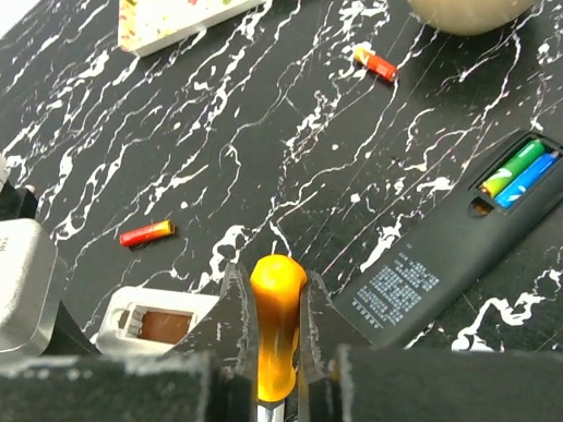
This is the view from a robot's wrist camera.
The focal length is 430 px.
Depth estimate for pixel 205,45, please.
roughly 17.3 inches
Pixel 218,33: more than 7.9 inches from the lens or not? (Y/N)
Y
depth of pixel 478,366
roughly 1.4 inches
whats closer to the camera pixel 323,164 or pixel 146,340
pixel 146,340
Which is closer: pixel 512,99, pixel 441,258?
pixel 441,258
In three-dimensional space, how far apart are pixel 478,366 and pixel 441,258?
roughly 8.3 inches
